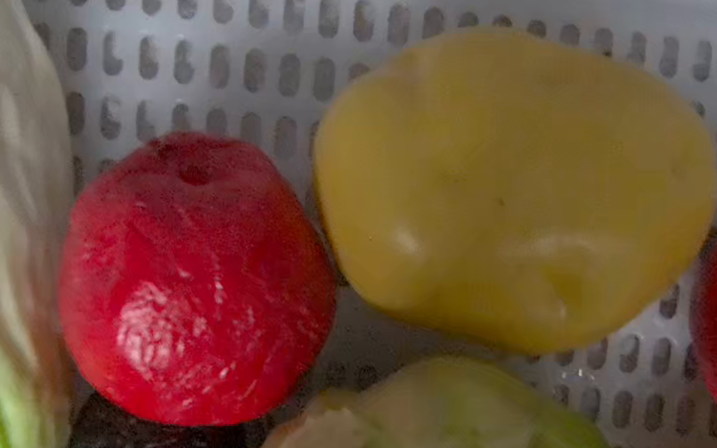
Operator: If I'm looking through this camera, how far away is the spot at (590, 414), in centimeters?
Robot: ~16.8 centimeters.
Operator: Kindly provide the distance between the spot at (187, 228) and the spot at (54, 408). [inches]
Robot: ~2.1 inches.
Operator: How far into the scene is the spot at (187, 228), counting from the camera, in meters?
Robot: ~0.119 meters.
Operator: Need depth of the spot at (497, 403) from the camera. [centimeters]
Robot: ~10.7 centimeters.
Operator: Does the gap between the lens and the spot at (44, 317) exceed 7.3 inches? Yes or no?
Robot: No.
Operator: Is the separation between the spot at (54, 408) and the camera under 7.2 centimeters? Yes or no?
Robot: No.
